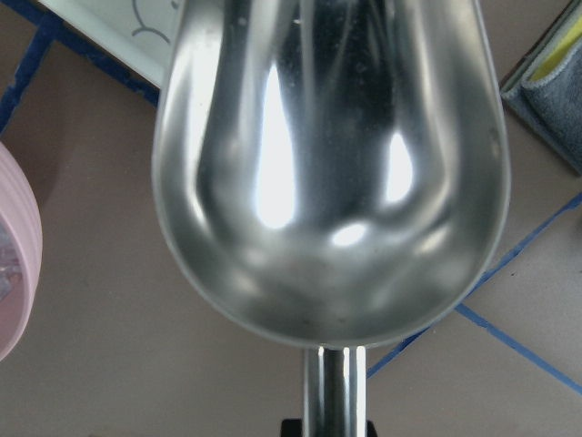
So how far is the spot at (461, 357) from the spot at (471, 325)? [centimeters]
about 5 cm

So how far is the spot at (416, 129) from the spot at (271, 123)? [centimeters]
about 5 cm

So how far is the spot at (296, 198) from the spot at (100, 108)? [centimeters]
about 20 cm

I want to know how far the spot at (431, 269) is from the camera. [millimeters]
about 141 mm

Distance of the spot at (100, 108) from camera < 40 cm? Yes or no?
yes

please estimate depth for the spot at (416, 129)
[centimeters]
about 15 cm

